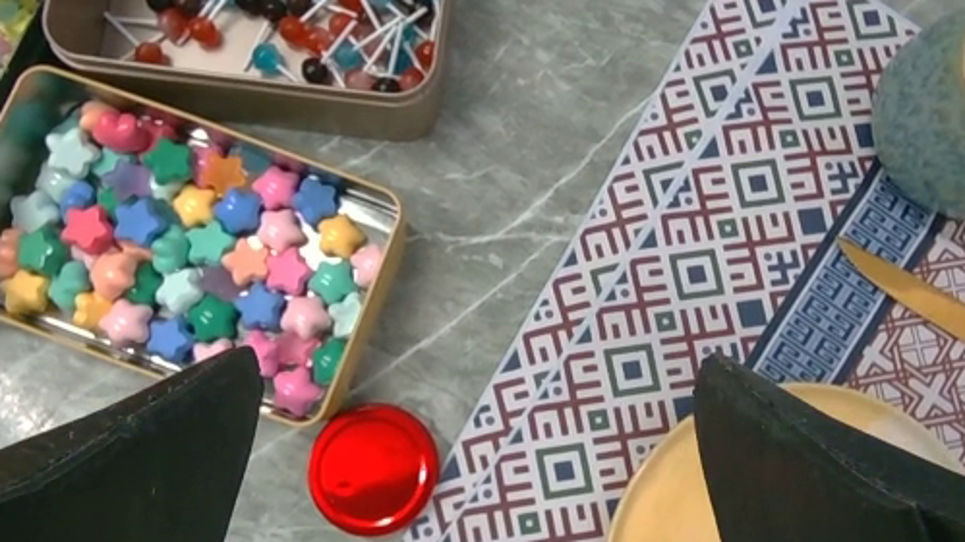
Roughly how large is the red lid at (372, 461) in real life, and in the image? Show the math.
Physical size ≈ 6.2 cm
Opposite edges: (372, 405), (372, 535)
Size in pixels = 535 - 405 = 130 px
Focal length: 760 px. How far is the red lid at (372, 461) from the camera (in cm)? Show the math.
Distance from the camera = focal length × physical size / size in pixels = 760 × 6.2 / 130 = 36.2 cm
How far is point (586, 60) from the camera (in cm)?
42.0
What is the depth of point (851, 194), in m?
0.415
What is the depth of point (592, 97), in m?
0.417
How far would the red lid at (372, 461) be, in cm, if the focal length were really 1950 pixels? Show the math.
Distance from the camera = focal length × physical size / size in pixels = 1950 × 6.2 / 130 = 93.0 cm
